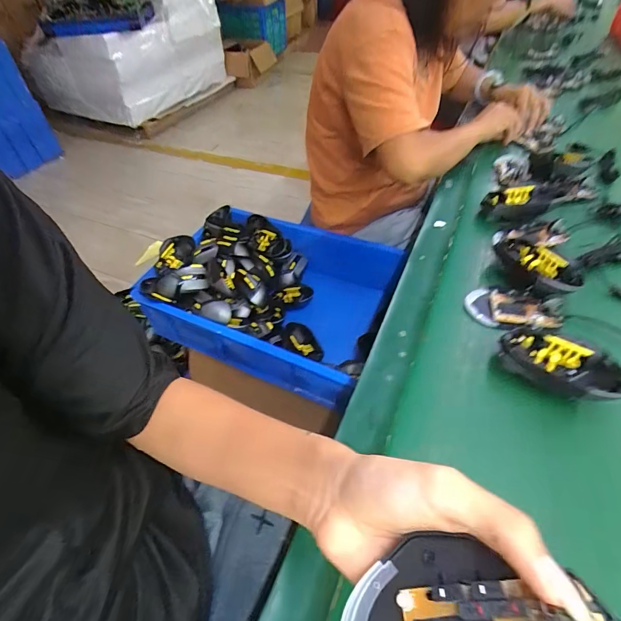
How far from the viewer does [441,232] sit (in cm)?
60.4

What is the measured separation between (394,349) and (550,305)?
19.7cm

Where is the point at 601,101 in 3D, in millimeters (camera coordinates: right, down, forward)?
(682, -492, 867)

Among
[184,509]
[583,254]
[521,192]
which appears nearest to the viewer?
[184,509]

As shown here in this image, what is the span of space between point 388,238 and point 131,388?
29.11 inches

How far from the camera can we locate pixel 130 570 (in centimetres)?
31.3

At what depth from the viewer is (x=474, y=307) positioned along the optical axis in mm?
487

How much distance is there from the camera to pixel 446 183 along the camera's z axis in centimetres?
68.3

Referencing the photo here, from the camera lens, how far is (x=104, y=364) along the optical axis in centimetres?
26.1

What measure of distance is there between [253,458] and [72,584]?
180mm

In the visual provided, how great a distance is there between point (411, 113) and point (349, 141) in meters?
0.22

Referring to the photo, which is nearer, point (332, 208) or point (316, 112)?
point (316, 112)

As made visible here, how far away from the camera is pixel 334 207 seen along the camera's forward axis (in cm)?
91.7

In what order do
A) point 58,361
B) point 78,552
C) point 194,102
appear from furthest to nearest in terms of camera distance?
point 194,102 > point 78,552 > point 58,361

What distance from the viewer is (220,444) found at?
27.3cm

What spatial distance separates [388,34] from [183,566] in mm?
758

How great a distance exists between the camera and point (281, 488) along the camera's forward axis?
0.24 m

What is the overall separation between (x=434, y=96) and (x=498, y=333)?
22.30 inches

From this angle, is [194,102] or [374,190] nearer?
[374,190]

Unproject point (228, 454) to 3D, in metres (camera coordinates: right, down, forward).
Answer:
(-0.061, 0.106, 0.268)

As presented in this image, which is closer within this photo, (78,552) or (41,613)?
(41,613)

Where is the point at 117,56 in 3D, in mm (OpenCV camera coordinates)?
(-1081, -1417, 1979)

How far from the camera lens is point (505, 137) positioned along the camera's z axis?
2.434 feet
